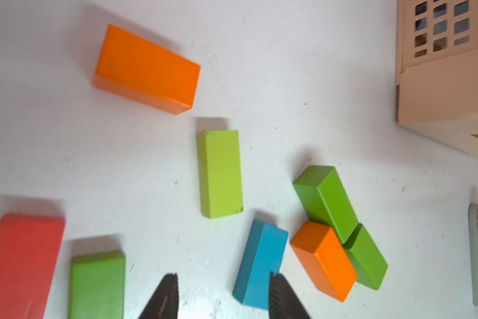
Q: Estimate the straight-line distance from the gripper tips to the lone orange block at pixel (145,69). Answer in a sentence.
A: The distance separating the lone orange block at pixel (145,69) from the fingertips is 11.8 centimetres.
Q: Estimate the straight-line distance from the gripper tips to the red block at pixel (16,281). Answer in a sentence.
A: The distance separating the red block at pixel (16,281) from the fingertips is 11.4 centimetres.
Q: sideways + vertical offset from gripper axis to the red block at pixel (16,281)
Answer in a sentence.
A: It's 10.5 centimetres to the left and 3.5 centimetres down in the gripper's frame.
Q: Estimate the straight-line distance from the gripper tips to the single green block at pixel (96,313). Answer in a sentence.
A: The distance separating the single green block at pixel (96,313) from the fingertips is 10.4 centimetres.
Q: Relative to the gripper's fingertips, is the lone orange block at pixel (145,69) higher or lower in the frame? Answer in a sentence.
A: In the frame, the lone orange block at pixel (145,69) appears higher than the gripper's fingertips.
